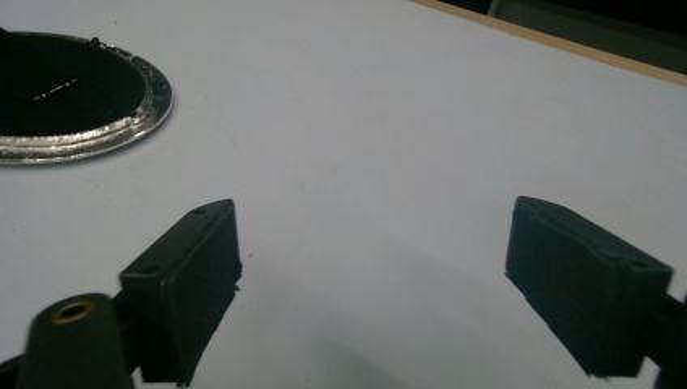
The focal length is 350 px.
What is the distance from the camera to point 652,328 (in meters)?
0.06

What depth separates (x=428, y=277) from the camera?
0.16 metres

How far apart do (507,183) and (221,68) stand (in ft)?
0.72

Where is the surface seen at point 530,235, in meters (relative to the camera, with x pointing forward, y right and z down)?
(0.083, 0.045, 0.010)

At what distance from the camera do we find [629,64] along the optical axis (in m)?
0.38

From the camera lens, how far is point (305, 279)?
153 millimetres

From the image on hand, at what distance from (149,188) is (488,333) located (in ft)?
0.57

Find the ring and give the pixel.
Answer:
(154, 101)

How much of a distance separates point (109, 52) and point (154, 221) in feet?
0.48

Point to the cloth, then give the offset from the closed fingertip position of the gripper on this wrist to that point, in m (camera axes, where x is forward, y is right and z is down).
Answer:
[65, 86], offset (0.095, -0.174, -0.070)

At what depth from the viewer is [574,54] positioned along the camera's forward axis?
1.229 ft

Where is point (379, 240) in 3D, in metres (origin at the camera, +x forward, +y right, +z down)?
(0.173, 0.018, 0.023)

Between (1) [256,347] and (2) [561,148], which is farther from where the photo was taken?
(2) [561,148]

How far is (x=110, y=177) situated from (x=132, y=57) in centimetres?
10.7

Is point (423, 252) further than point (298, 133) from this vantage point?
No

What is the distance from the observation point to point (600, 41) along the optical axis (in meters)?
1.38

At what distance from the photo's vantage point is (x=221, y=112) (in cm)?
22.9

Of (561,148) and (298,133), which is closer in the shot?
(298,133)

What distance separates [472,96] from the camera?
279mm
